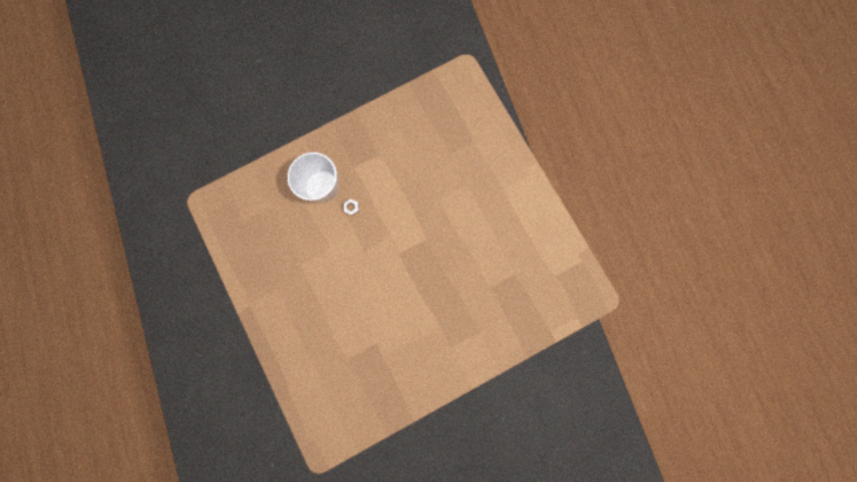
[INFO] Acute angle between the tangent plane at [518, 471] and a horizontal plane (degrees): 0
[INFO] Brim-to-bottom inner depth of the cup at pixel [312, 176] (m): 0.04
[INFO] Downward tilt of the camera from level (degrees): 81
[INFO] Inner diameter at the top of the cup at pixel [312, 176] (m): 0.05
